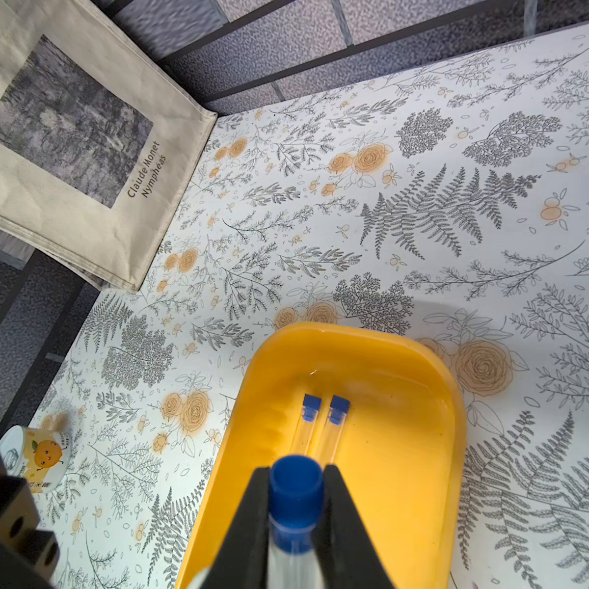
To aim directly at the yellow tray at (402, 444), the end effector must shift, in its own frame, down.
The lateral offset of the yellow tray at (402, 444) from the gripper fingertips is 82 mm right.
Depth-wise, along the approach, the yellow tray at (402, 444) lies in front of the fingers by 114 mm.
